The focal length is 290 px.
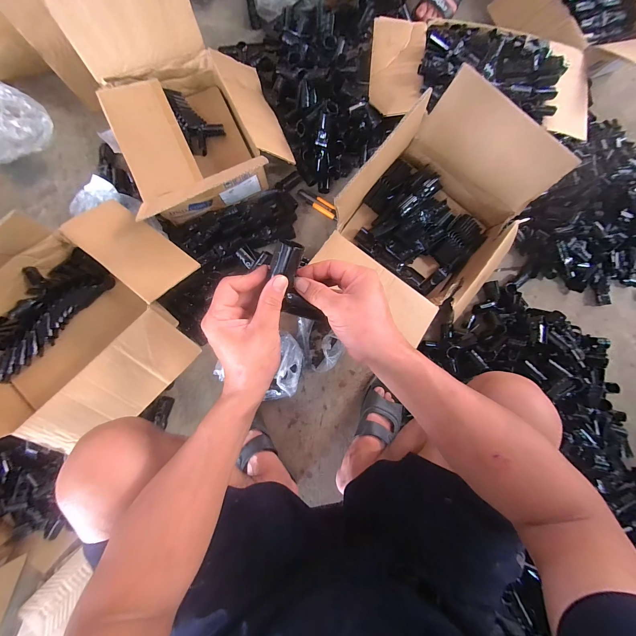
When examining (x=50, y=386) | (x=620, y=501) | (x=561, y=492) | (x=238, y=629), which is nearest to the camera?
(x=561, y=492)

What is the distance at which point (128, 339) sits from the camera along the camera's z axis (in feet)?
1.794

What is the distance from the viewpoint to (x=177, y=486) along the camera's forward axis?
11.36 inches

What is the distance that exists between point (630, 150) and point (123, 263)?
1410 millimetres

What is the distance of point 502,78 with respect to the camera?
2.407 feet

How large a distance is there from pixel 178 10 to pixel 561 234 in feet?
3.588

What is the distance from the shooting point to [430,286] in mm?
735

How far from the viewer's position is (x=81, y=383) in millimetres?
524

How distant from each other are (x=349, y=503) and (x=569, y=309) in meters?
0.832

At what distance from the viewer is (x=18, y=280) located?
24.15 inches

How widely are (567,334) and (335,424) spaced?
0.619 meters

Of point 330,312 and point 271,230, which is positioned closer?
point 330,312

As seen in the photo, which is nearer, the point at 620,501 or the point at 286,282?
the point at 286,282

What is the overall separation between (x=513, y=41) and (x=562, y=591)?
1.108 metres

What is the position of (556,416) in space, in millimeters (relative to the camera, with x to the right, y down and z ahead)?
(298, 123, 357)

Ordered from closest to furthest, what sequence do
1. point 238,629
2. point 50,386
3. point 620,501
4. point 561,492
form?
1. point 561,492
2. point 238,629
3. point 50,386
4. point 620,501

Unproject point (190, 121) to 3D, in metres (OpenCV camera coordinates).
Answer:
(-0.330, -0.510, 0.741)

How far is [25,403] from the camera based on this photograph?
576mm

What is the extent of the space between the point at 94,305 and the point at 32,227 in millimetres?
185

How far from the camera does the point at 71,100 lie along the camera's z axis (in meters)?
0.772

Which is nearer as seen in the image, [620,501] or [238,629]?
[238,629]

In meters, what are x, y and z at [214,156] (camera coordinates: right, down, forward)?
(-0.275, -0.428, 0.758)

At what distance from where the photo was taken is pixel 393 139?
548 mm
